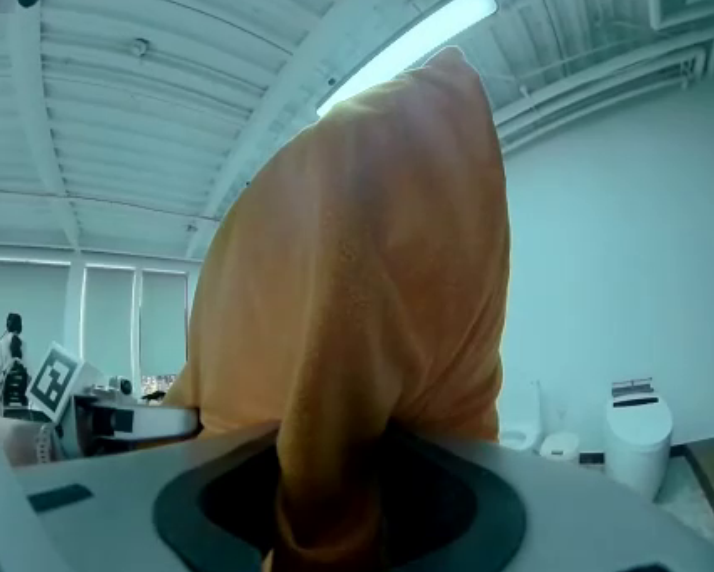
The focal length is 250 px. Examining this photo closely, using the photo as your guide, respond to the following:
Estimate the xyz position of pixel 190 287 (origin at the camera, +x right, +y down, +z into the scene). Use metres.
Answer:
(-2.693, 0.009, 3.635)

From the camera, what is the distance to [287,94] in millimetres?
1364

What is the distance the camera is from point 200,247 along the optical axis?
3.278m

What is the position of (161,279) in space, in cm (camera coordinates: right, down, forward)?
(-305.1, -13.0, 335.8)

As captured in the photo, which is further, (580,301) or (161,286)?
(161,286)

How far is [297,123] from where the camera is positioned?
5.890ft

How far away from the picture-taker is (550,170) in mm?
1622

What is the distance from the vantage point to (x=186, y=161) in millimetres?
1920

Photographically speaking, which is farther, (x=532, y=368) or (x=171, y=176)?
(x=171, y=176)

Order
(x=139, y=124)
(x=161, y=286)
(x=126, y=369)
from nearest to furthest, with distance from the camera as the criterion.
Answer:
(x=139, y=124)
(x=126, y=369)
(x=161, y=286)

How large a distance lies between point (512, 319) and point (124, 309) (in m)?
4.740

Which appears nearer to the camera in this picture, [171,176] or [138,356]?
[171,176]

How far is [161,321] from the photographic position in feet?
10.567

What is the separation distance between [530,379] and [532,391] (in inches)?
3.10

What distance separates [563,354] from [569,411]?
1.330 feet

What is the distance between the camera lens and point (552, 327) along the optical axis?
1551 millimetres

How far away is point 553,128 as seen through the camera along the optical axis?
58.10 inches

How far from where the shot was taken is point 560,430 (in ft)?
4.496

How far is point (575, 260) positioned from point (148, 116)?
326.4 cm

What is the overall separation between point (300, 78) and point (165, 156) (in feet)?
4.794

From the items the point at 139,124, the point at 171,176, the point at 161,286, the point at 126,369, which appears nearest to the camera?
the point at 139,124

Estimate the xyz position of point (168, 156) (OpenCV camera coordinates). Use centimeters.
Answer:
(-165.6, -116.9, 179.4)

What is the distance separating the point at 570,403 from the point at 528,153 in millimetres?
1922
